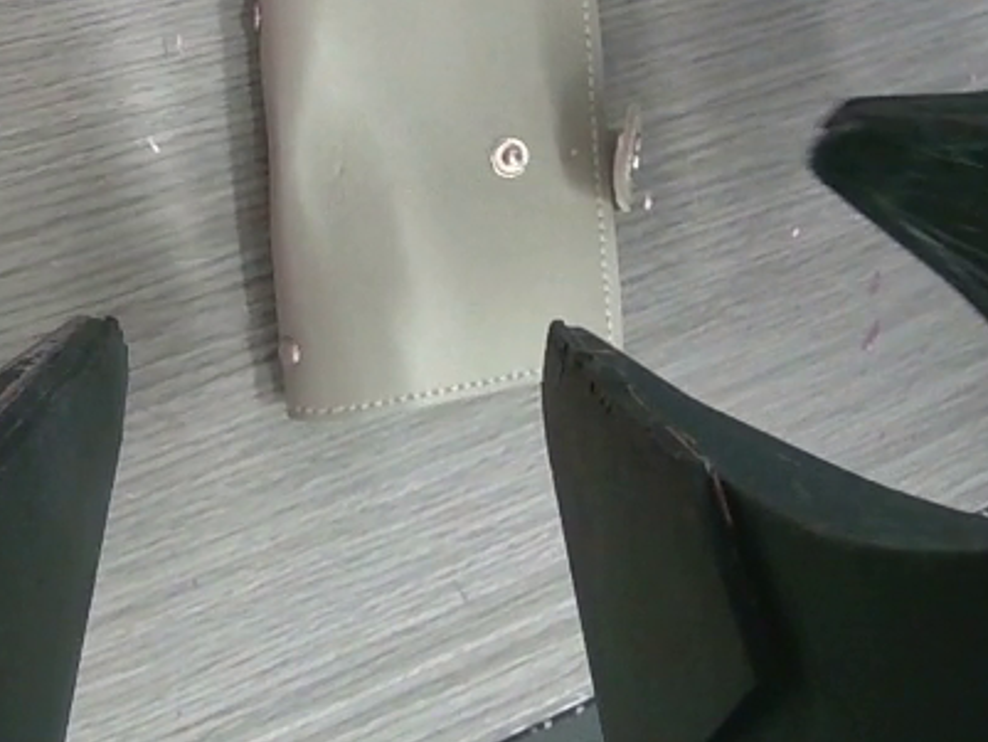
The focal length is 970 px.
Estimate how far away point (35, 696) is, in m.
0.106
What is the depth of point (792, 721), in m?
0.070
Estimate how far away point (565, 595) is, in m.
0.256
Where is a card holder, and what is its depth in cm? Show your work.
Pixel: (442, 218)
Opposite edges: (269, 176), (608, 151)
Apparent size = √((608 - 269)² + (176 - 151)²) = 340 px
Real size ≈ 7.8 cm
Depth = focal length × real size / apparent size = 970 × 7.8 / 340 = 22.3 cm
